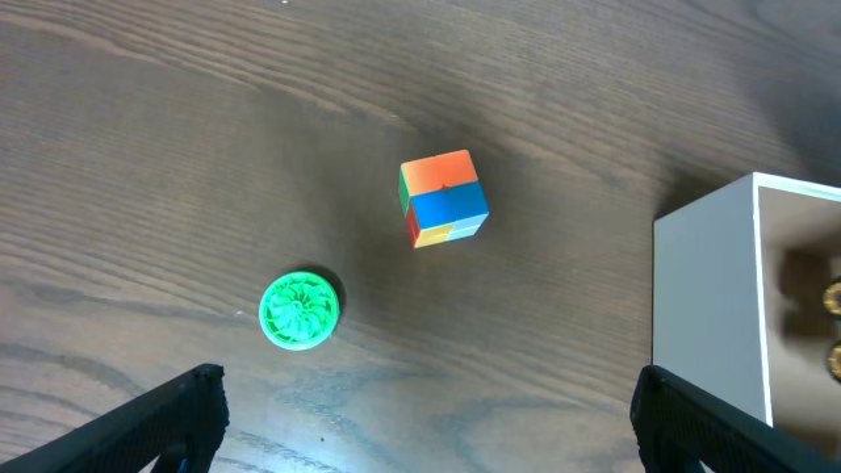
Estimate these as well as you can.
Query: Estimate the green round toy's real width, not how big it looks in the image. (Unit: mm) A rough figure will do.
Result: Approx. 52 millimeters.
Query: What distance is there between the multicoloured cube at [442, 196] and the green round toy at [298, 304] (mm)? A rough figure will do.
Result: Approx. 119 millimeters.
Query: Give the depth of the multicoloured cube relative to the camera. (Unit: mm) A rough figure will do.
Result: Approx. 287 millimeters.
